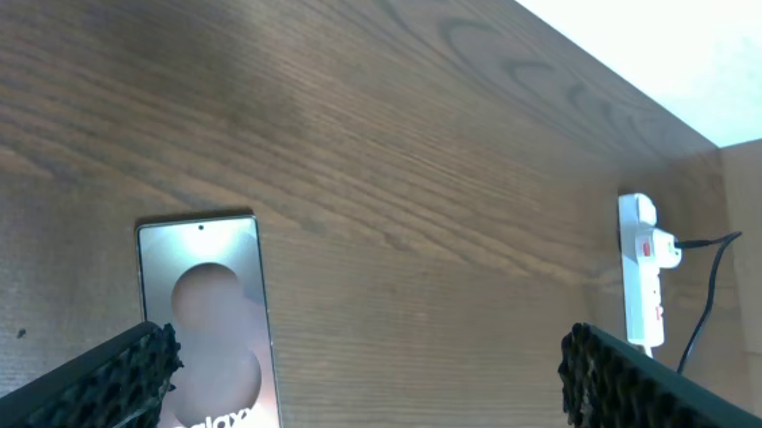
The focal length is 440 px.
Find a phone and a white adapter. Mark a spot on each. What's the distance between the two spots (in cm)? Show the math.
Phone: pixel (200, 254), depth ≈ 28.6 cm
White adapter: pixel (650, 251), depth ≈ 56.7 cm
Gap across the image ≈ 47.8 cm
Depth gap = 56.7 − 28.6 = 28.1 cm
Straight-line distance = √(gap across the image² + depth gap²) = √(47.8² + 28.1²) = 55.4 cm
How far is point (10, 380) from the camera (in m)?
0.229
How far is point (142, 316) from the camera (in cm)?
26.5
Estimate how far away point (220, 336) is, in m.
0.286
